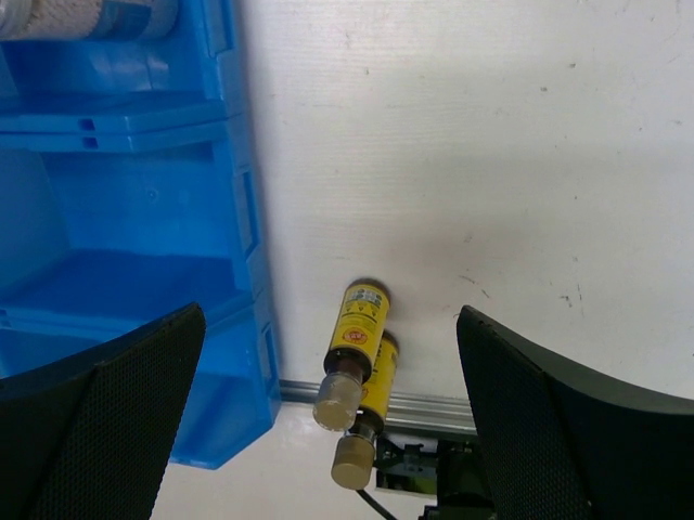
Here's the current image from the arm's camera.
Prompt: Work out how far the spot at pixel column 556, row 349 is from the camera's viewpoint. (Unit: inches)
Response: Around 15.3 in.

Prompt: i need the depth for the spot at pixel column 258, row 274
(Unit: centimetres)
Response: Estimated at 37.5 cm.

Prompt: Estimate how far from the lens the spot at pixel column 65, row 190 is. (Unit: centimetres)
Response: Depth: 41.2 cm.

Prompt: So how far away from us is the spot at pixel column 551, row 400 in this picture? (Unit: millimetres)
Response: Maybe 81 mm.

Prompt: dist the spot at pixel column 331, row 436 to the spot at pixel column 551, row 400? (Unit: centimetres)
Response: Around 45.5 cm, point to point.

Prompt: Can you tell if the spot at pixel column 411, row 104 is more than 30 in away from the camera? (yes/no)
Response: no

